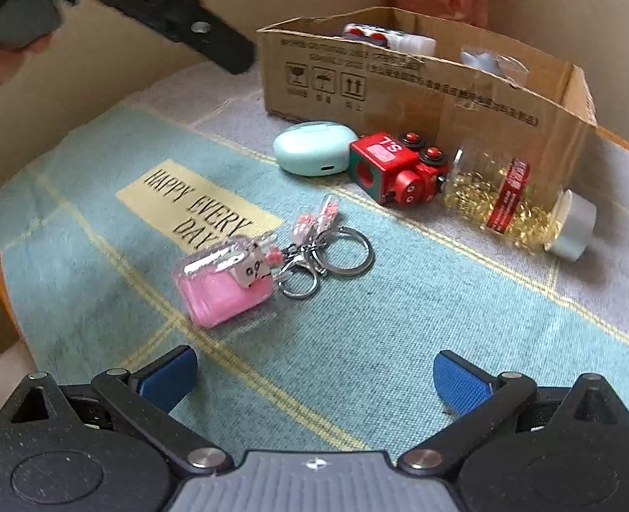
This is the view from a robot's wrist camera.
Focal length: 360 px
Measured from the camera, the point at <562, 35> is 738 mm away.
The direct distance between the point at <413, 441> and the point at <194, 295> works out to 112 mm.
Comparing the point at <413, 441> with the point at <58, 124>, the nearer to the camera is the point at <413, 441>.
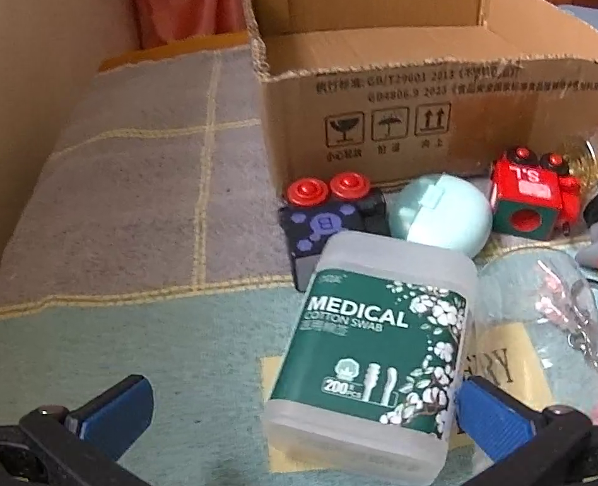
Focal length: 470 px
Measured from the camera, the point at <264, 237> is 246 mm away.
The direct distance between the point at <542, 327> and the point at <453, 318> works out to 74 mm.
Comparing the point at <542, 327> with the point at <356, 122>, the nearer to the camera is the point at <542, 327>.
